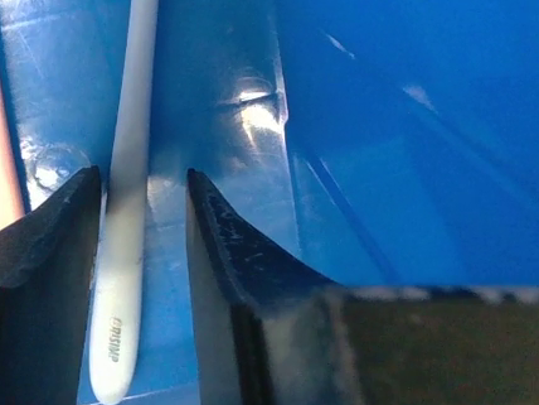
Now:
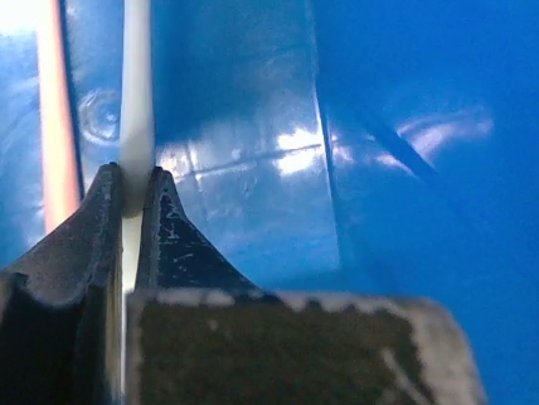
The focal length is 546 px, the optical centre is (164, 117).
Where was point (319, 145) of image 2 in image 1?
[288, 195]
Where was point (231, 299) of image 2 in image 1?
on the gripper
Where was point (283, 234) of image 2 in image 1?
hidden
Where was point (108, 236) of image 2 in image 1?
on the gripper
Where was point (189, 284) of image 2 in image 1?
on the gripper
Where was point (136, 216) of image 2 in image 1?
on the gripper
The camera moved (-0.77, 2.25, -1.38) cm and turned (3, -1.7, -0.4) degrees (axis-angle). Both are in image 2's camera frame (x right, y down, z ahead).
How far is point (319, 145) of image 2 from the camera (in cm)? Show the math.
In image 1: (288, 195)
Lens distortion: small
With the camera's turn undone = (288, 195) rotated by (-3, 1.7, 0.4) degrees = (306, 226)
Disparity in y = 226 - 145 = 81 px
Pixels from centre = 226 - 117 = 109 px
Depth = (focal length · move down - pixels from centre · move ahead) / disparity = (546 · 2.25 - 109 · (-1.38)) / 81 = (1228.5 - (-150.42)) / 81 = 1378.92 / 81 = 17.0 cm
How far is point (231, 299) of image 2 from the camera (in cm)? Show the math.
In image 1: it moves with the camera, so can't triangulate
Estimated depth ≈ 3.3 cm
